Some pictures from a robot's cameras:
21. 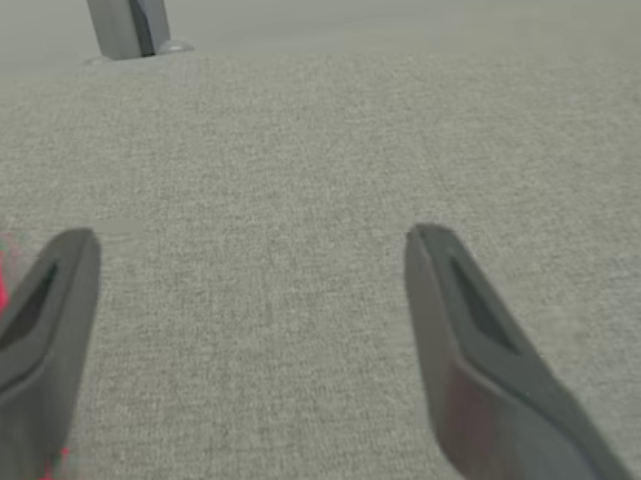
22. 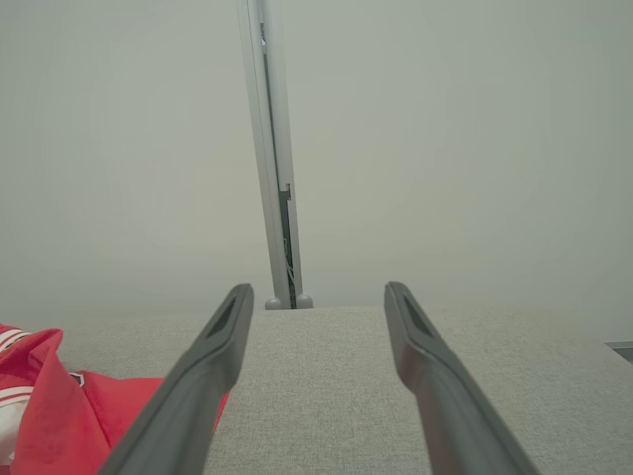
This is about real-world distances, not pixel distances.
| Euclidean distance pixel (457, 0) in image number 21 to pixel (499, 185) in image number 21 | 47.5 cm |
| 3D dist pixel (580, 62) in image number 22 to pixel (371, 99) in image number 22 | 38.5 cm |
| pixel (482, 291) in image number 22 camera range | 75.0 cm |
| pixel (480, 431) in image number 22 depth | 5.8 cm |
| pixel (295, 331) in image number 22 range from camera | 39.7 cm |
